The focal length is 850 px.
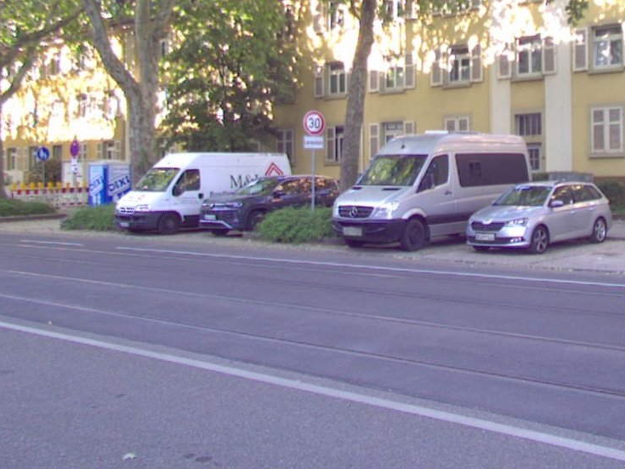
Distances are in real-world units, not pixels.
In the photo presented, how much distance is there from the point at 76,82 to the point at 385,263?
42.4m

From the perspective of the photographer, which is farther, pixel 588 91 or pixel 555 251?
pixel 588 91

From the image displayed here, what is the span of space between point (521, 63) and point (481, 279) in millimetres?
21475

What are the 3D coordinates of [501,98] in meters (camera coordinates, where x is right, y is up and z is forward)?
(7.29, 5.09, 31.84)

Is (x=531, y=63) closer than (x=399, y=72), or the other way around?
(x=531, y=63)

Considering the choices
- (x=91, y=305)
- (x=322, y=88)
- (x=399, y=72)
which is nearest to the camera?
(x=91, y=305)

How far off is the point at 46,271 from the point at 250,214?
8937 mm

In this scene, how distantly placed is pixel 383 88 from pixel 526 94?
7.52 meters

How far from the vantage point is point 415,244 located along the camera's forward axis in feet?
60.2

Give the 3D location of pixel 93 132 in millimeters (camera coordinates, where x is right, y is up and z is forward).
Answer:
(-12874, 6052, 53001)

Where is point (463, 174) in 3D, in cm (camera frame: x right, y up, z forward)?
(354, 134, 1951)

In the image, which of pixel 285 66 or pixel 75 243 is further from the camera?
pixel 285 66

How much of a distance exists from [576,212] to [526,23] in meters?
15.0

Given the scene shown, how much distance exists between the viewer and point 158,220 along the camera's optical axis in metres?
25.0

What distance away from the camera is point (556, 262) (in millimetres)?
15946

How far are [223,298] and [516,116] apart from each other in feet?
75.3

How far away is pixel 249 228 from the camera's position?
919 inches

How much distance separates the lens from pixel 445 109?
112 ft

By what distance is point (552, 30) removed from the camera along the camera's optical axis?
3008cm

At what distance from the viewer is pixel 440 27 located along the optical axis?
3409 cm

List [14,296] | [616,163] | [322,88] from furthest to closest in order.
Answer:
1. [322,88]
2. [616,163]
3. [14,296]

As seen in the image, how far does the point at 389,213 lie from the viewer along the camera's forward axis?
59.1 ft

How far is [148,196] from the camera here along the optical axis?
83.2 ft
